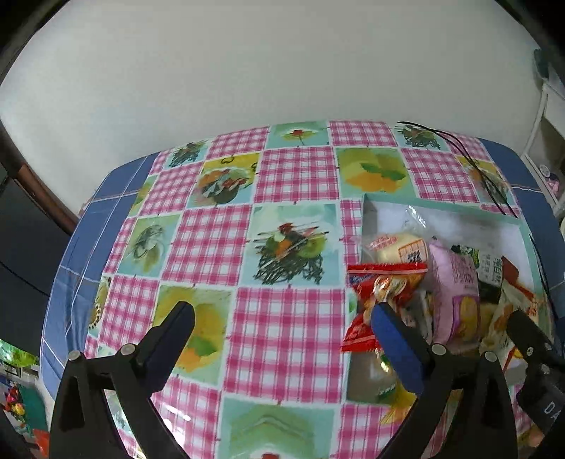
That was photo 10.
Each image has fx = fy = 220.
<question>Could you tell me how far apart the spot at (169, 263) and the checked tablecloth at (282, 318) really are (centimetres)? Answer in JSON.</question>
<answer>{"estimate_cm": 18.1}</answer>
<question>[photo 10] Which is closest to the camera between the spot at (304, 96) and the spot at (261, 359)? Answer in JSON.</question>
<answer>{"estimate": "spot at (261, 359)"}</answer>
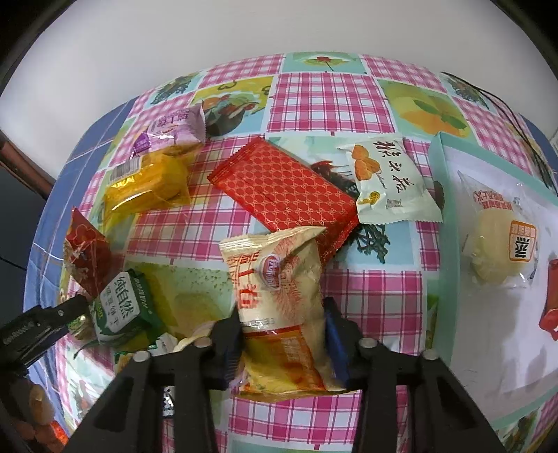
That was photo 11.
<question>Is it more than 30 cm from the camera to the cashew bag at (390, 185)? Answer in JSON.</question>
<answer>{"estimate": false}</answer>
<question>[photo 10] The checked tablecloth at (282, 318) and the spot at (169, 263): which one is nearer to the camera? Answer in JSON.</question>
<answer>{"estimate": "checked tablecloth at (282, 318)"}</answer>
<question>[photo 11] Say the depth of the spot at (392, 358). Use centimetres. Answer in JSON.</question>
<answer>{"estimate_cm": 6.6}</answer>
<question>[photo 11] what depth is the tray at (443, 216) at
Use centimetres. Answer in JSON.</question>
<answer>{"estimate_cm": 11.9}</answer>
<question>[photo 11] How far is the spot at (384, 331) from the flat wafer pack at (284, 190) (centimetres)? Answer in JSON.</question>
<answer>{"estimate_cm": 11.4}</answer>
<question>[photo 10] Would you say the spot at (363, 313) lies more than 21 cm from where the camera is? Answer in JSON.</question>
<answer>{"estimate": false}</answer>
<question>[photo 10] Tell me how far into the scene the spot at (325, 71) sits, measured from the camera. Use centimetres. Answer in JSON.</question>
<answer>{"estimate_cm": 30.4}</answer>
